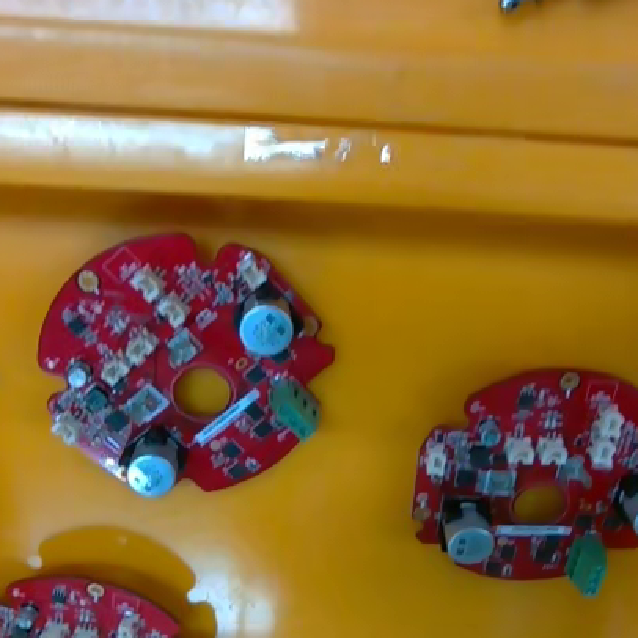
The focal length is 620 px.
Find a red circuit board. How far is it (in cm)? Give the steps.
Pixel: (99, 316)
Opposite edges: (40, 344), (313, 376)
Span in the image = √((313 − 40)² + (376 − 344)²) = 275 px
Actual span ≈ 8.8 cm
Depth = focal length × actual span ÷ span in the image = 620 × 8.8 ÷ 275 = 19.8 cm
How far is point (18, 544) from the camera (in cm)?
23.5
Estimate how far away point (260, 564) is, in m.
0.24
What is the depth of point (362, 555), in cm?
23.8
